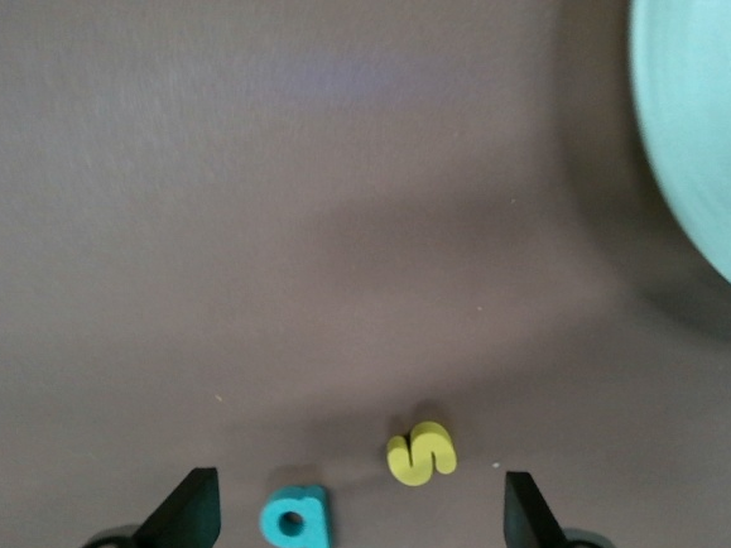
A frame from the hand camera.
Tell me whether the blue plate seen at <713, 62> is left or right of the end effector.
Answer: right
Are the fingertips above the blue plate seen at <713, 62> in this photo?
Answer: no
